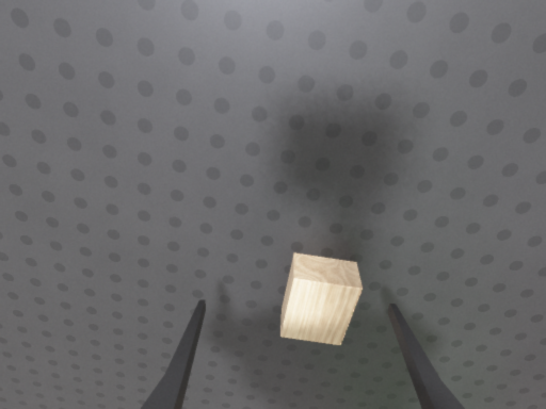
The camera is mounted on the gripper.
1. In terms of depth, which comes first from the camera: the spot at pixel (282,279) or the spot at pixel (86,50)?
the spot at pixel (86,50)
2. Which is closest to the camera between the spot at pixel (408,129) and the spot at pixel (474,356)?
the spot at pixel (408,129)
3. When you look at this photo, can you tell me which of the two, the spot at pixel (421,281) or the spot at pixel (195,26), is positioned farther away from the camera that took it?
the spot at pixel (421,281)
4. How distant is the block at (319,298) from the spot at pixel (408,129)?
8.4 centimeters
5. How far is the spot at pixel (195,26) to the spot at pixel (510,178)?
14.0 centimeters
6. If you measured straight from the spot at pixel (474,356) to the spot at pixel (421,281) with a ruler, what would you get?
7.2 centimeters
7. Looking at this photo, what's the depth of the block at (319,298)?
15.8 centimeters
